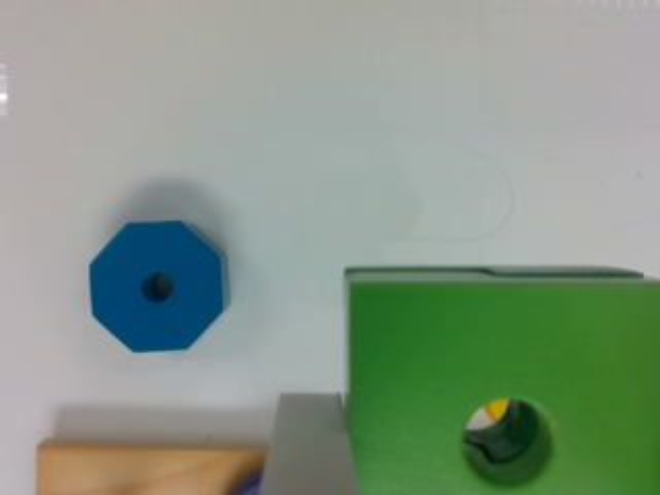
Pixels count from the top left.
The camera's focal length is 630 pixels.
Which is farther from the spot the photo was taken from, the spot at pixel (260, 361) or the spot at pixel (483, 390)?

The spot at pixel (260, 361)

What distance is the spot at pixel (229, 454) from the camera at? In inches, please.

Approximately 13.7 in

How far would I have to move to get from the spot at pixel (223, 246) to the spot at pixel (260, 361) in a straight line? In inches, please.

Approximately 2.8 in

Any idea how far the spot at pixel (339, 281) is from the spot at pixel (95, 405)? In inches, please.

Approximately 6.2 in

